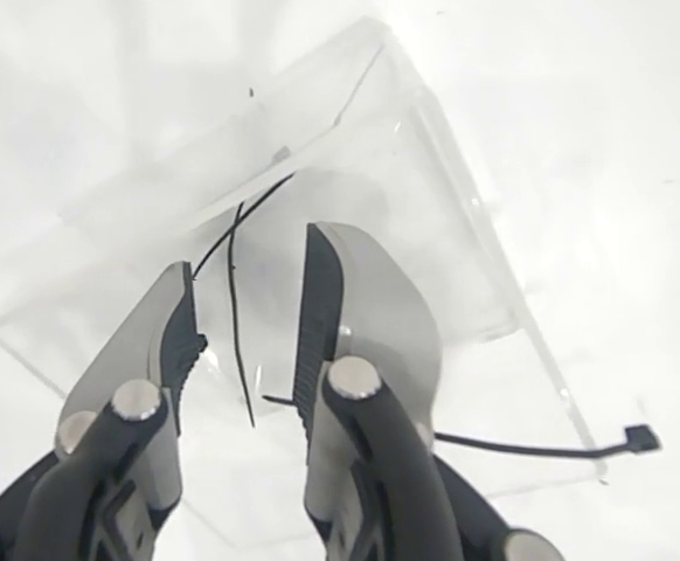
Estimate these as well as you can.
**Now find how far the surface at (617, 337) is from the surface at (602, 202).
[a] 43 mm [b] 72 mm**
[a]

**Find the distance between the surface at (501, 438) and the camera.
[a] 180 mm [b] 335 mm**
[a]

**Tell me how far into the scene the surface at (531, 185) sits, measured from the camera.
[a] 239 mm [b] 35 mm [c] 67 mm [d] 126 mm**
[d]

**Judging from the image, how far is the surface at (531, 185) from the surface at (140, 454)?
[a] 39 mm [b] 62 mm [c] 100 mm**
[c]

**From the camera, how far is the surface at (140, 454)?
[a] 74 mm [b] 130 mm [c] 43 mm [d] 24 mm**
[a]

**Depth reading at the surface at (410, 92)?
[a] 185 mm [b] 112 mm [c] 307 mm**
[b]

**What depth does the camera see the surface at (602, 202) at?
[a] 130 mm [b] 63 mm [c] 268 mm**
[a]

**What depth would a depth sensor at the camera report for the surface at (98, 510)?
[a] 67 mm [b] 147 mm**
[a]

